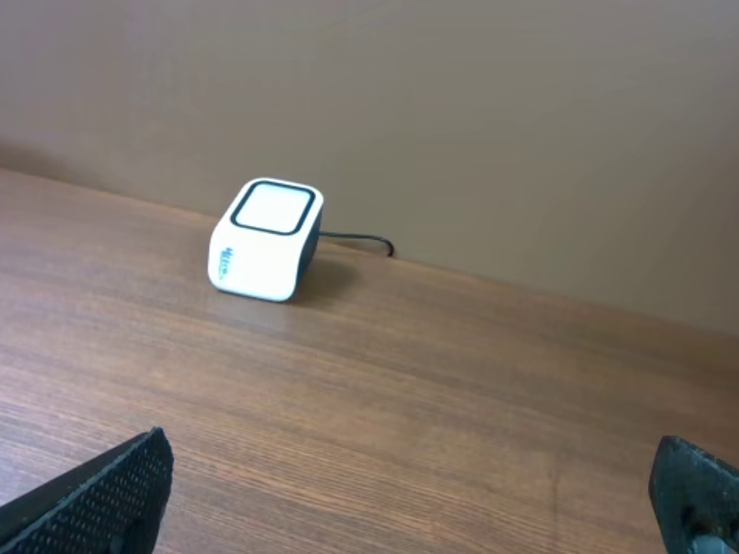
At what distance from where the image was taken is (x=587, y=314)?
56.8cm

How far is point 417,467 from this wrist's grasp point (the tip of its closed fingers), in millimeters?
259

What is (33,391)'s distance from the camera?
0.359m

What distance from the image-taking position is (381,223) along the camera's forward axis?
0.635 m

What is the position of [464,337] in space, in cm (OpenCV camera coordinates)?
(9.5, 6.0, 49.2)

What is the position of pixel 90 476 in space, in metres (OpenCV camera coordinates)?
(-0.041, 0.029, 0.077)

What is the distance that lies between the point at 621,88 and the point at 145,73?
556mm

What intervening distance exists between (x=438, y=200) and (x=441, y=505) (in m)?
0.379

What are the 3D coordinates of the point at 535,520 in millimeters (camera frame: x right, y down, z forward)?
(104, 153, 304)

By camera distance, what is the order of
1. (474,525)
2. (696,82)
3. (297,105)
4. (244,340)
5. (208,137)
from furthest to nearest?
(208,137) > (297,105) > (696,82) > (244,340) > (474,525)

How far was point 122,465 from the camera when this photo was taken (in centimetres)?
8.3

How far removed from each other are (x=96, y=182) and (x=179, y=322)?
38.1cm

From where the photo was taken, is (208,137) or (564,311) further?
(208,137)

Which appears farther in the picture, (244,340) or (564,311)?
(564,311)

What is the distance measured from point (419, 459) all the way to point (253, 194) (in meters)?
0.330

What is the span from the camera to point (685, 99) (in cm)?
48.5

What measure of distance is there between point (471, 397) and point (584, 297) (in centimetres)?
27.8

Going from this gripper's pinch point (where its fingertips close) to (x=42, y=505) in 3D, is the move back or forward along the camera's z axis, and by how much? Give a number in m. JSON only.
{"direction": "back", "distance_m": 0.026}

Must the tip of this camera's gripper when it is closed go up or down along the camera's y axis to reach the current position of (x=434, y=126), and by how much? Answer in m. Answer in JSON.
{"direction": "up", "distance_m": 0.207}

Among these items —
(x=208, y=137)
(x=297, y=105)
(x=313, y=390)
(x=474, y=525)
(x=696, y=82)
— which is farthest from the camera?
(x=208, y=137)

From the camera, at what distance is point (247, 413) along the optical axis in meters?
0.363

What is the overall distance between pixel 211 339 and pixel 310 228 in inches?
5.72

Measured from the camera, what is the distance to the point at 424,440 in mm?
358

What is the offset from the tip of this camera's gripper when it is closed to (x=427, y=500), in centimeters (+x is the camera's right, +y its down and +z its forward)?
(2.9, 10.6, 21.6)

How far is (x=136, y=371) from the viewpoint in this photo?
38.9 cm

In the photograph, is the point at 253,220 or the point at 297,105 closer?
the point at 253,220

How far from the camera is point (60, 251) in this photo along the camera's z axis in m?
0.545
